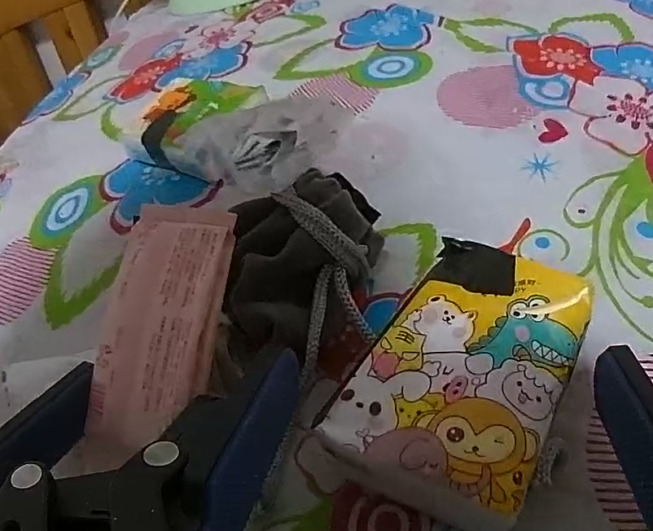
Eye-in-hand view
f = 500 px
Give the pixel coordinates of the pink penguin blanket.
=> I can't see the pink penguin blanket here.
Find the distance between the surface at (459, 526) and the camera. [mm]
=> Maybe 110 mm.
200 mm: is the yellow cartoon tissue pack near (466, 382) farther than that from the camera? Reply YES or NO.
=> NO
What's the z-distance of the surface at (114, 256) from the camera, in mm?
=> Roughly 219 mm.
